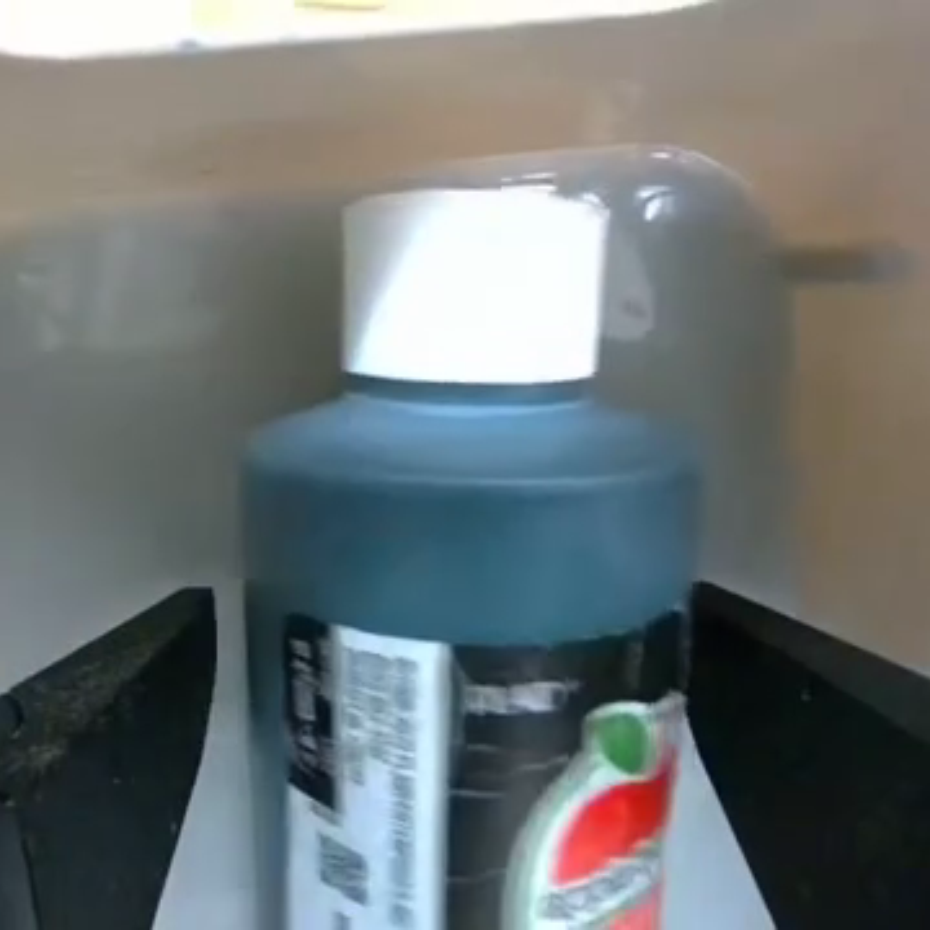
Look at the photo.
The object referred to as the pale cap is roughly 2.6 cm long.
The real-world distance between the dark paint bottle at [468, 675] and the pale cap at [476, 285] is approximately 3.6 cm.
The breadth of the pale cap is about 1.8 cm.
